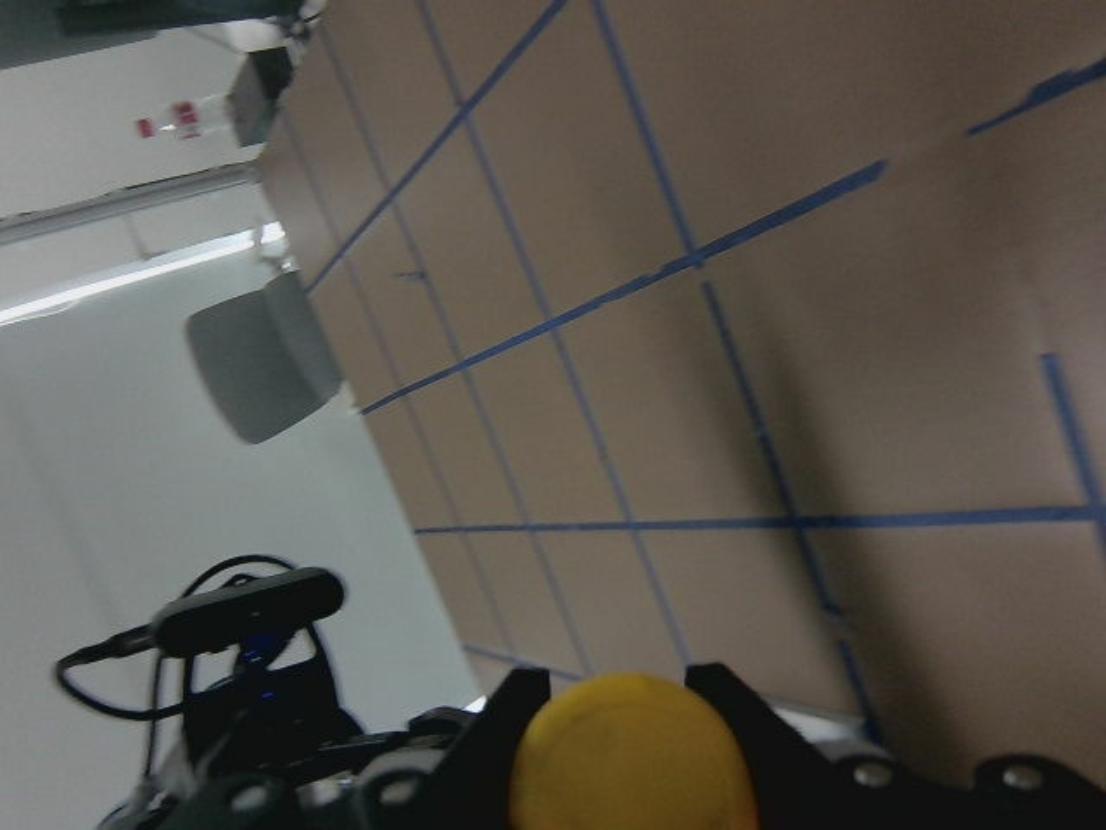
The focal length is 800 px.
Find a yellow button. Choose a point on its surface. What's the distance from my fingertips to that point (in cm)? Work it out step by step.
Where the fingertips would meet: at (615, 704), depth: about 16.0 cm
Yellow button: at (628, 751), depth: about 12.6 cm
Forward = object depth - fingertip depth = 12.6 - 16.0 = -3.4 cm
Right of the fingertips: about -0.1 cm
Down from the fingertips: about -0.5 cm
Total distance = sqrt(forward^2 + right^2 + down^2) = sqrt((-3.4)^2 + (-0.1)^2 + (-0.5)^2) = 3.4 cm
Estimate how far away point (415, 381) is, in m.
1.224
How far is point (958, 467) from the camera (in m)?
0.540
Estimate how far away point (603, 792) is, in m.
0.123
